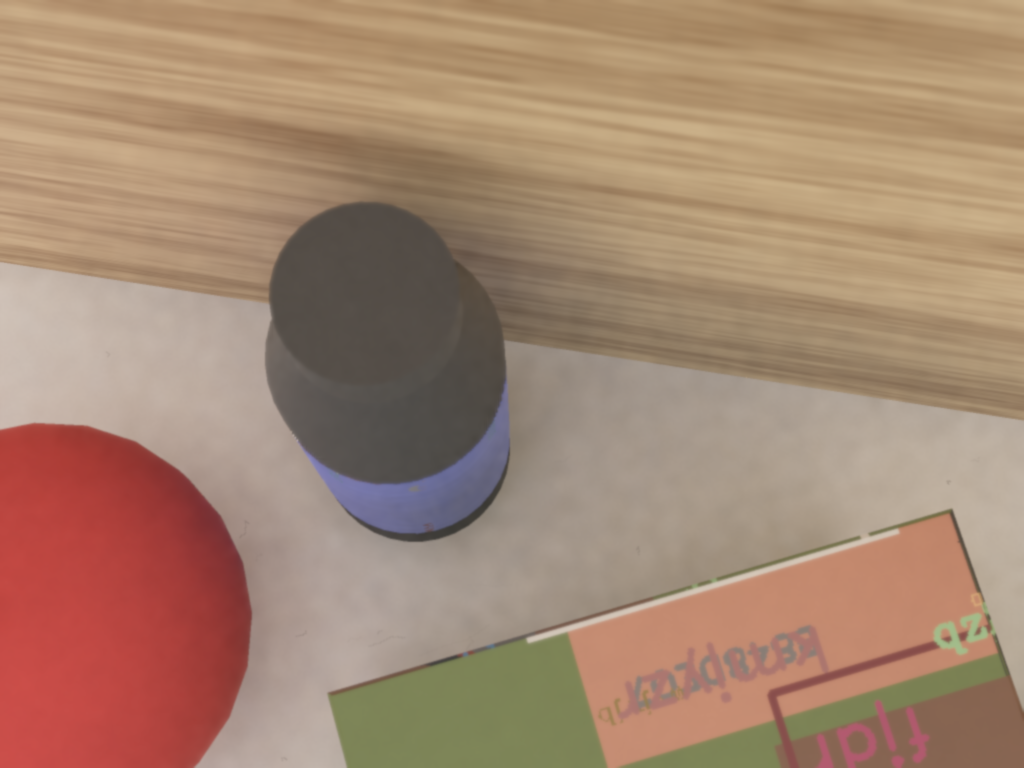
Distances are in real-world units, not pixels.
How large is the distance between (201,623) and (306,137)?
0.331 ft

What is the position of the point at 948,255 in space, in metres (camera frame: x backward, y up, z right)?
(-0.308, 0.022, 0.075)

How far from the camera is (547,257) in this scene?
34.8cm

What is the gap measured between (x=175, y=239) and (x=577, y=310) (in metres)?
0.086

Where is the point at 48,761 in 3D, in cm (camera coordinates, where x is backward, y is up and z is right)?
(-33.2, -7.0, -8.6)

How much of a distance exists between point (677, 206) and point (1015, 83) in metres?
0.080

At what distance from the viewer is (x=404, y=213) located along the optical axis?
28.5cm

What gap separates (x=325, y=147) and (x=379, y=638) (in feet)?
0.453

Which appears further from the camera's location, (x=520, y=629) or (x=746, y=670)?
(x=520, y=629)

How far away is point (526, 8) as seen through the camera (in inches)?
9.37

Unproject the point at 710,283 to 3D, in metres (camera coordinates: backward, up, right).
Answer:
(-0.347, 0.019, 0.038)

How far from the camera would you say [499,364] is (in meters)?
0.319

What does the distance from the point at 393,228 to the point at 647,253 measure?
0.067m

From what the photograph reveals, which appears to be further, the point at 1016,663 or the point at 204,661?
the point at 1016,663

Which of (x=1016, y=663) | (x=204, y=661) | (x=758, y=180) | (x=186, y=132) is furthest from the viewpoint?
(x=1016, y=663)

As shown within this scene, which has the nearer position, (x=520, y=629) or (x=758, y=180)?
(x=758, y=180)

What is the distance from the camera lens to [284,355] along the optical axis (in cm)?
30.6

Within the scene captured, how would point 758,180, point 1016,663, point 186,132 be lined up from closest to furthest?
point 758,180 < point 186,132 < point 1016,663

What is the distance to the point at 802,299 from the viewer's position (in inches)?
13.69

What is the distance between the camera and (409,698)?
32.2cm

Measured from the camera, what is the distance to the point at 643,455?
41.2 cm

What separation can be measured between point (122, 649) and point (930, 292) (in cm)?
16.3

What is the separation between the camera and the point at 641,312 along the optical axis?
14.79 inches
